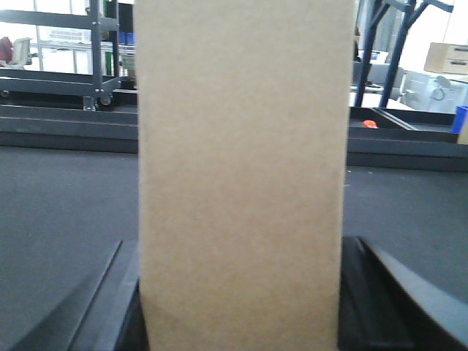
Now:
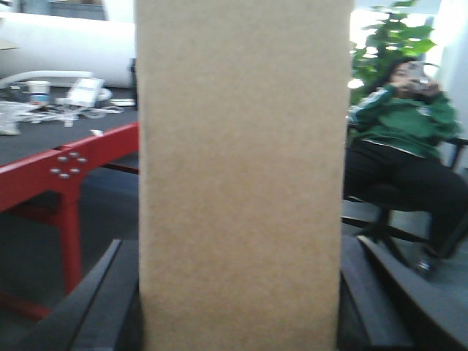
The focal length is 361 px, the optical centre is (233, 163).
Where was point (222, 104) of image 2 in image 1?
[223, 104]
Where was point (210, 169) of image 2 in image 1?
[211, 168]
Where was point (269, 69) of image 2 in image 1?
[270, 69]
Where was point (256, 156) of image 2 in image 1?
[257, 155]
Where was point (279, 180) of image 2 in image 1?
[280, 179]
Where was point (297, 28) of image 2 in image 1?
[298, 29]
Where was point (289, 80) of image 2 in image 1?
[290, 81]
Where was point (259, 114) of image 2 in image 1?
[259, 114]
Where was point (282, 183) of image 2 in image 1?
[283, 182]
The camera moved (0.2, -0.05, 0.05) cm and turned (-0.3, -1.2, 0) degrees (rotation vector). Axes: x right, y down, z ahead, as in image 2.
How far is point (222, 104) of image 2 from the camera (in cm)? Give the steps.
Same point in image 1: (223, 104)
Lens distortion: small
Without the rotation = (223, 104) rotated by (0.3, 1.2, 0) degrees = (231, 102)
Disparity in x = 231 - 222 = 9 px, too small to triangulate
Depth ~ 8.8 cm
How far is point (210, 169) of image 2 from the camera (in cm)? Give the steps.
Same point in image 1: (211, 168)
Lens distortion: small
Without the rotation = (211, 168) rotated by (0.3, 1.2, 0) degrees = (219, 166)
Disparity in x = 219 - 210 = 9 px, too small to triangulate
Depth ~ 9.0 cm
